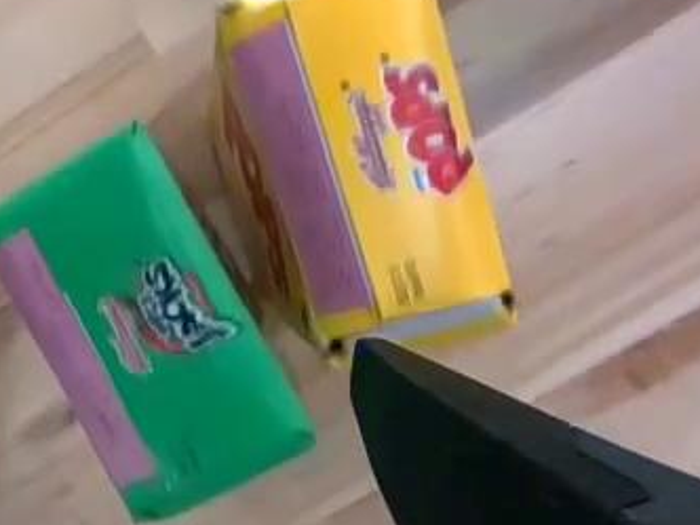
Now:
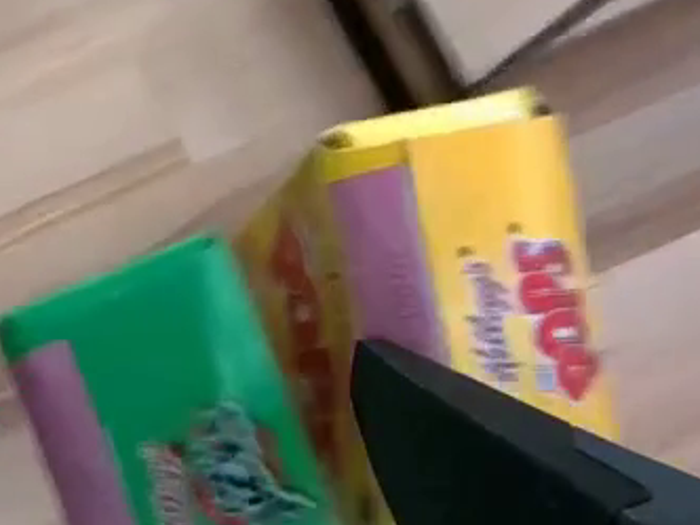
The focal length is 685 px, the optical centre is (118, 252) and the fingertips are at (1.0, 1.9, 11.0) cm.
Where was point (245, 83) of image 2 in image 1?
out of view
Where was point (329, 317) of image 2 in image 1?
[263, 166]
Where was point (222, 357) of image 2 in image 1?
[157, 222]
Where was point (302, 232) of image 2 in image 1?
[235, 98]
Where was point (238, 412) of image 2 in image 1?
[167, 263]
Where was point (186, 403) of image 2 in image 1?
[130, 263]
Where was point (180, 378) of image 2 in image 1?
[122, 244]
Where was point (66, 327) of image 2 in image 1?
[26, 218]
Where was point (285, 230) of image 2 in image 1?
[227, 100]
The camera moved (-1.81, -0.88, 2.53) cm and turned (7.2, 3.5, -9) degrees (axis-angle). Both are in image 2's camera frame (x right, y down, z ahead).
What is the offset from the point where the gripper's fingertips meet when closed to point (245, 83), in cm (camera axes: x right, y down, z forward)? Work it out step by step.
Match in image 1: out of view, so can't triangulate
Depth ≈ 24.7 cm
Right of the camera = (x - centre x) × depth / focal length = (245 - 118) × 24.7 / 685 = 4.6 cm
Down from the camera = (y - centre y) × depth / focal length = (83 - 252) × 24.7 / 685 = -6.1 cm
Offset = (right, down, depth) - fingertips = (4.6, -6.1, 24.7) - (1.0, 1.9, 11.0) = (3.6, -8.0, 13.7) cm
If I closed now, would that point be between the fingertips? no
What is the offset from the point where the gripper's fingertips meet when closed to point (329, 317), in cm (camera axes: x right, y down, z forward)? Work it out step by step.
Match in image 1: (263, 166)
Lens distortion: small
Corrected for the turn = (263, 166) rotated by (-7.2, -3.5, 9) degrees = (224, 273)
Shift in x = 224 - 329 = -105 px
Pixels from centre = 224 - 118 = 106 px
Depth = (focal length × move right - pixels from centre × move ahead) / shift = (685 × (-1.81) - 106 × 2.53) / (-105) = (-1239.85 - 268.18) / (-105) = -1508.03 / (-105) = 14.4 cm
Right of the camera = (x - centre x) × depth / focal length = (329 - 118) × 14.4 / 685 = 4.4 cm
Down from the camera = (y - centre y) × depth / focal length = (317 - 252) × 14.4 / 685 = 1.4 cm
Offset = (right, down, depth) - fingertips = (4.4, 1.4, 14.4) - (1.0, 1.9, 11.0) = (3.4, -0.5, 3.4) cm
If I closed now, would that point be between the fingertips? no
